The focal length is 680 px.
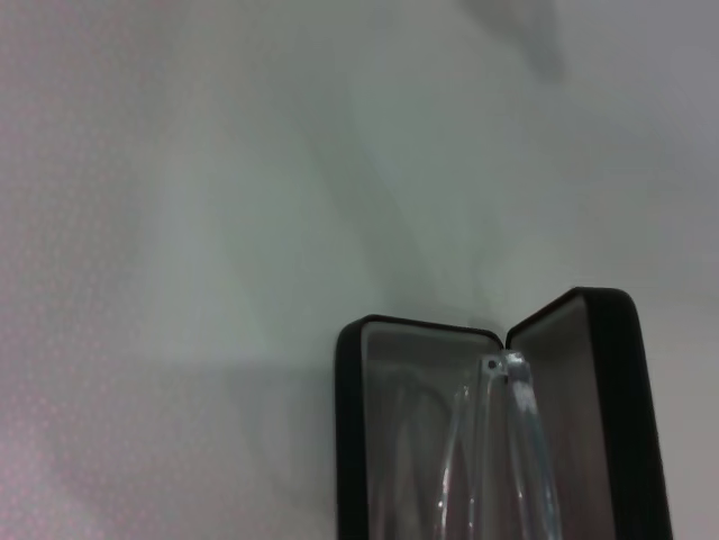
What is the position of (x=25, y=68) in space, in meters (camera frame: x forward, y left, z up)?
(0.196, 0.098, 0.058)

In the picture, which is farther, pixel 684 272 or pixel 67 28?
pixel 684 272

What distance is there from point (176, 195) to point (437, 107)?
0.124 metres

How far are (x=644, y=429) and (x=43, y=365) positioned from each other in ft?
0.503

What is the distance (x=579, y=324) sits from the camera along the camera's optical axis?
184mm

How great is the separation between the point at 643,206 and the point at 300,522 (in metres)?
0.239

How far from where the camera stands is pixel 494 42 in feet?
1.048

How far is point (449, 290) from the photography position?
258mm

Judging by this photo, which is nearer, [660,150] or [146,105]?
[146,105]

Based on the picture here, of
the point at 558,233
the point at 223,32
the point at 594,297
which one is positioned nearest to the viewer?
the point at 594,297

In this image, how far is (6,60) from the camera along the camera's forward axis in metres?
0.194

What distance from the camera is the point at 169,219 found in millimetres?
206

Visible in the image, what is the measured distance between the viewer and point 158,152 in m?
0.211

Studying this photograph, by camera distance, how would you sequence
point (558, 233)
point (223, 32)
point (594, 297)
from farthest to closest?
point (558, 233), point (223, 32), point (594, 297)

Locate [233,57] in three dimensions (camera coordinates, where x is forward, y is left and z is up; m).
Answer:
(0.237, 0.046, 0.074)

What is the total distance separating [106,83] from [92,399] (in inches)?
3.74

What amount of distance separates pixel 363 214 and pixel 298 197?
26mm

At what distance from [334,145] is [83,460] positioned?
134 mm

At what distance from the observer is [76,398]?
0.179 metres

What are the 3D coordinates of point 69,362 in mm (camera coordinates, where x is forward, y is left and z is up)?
(181, 78, -24)

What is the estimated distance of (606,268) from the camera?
0.315 meters

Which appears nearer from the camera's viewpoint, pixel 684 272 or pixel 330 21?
pixel 330 21

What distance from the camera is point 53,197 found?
19.0 centimetres
